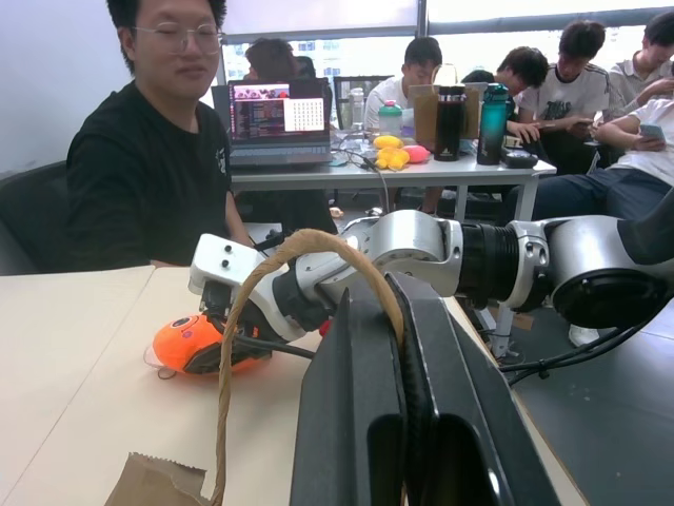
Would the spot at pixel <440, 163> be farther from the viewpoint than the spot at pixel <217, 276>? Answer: yes
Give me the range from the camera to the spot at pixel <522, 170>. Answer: 1061 mm
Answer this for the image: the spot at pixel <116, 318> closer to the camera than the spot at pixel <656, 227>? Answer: no
